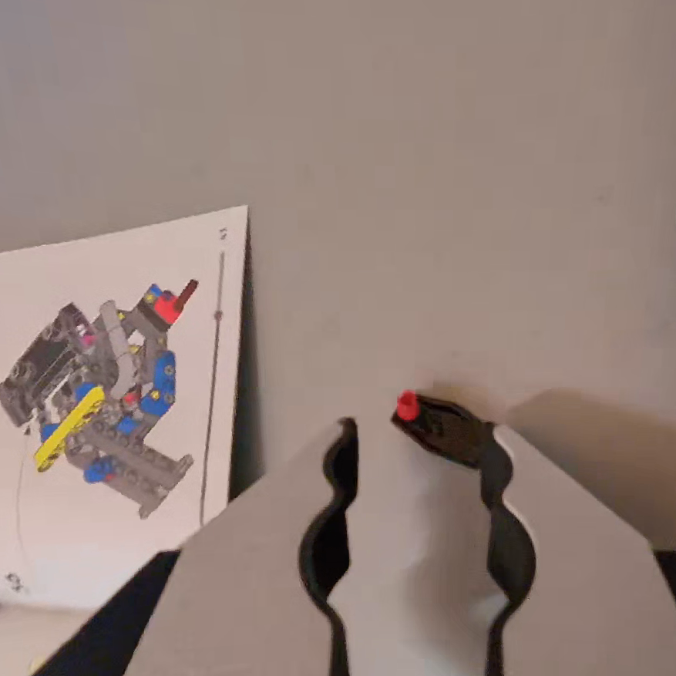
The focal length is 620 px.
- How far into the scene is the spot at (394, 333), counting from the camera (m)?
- Approximately 0.182 metres.
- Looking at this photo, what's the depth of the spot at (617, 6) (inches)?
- The depth is 6.9 inches.
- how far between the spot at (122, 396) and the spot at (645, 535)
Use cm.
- Looks like 15.9 centimetres.
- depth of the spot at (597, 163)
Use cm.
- It's roughly 16.8 centimetres from the lens.
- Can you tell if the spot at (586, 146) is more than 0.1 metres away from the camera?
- Yes.
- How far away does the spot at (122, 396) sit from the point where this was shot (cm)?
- Depth: 20.5 centimetres.
